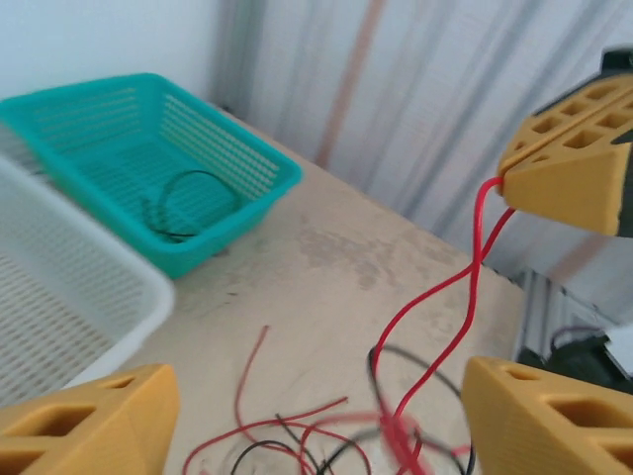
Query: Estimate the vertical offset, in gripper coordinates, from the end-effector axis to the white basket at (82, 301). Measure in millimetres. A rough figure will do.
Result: down 185
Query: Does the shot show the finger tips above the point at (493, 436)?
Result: yes
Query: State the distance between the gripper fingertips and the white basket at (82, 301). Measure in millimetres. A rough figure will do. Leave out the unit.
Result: 430
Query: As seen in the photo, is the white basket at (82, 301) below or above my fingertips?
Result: above
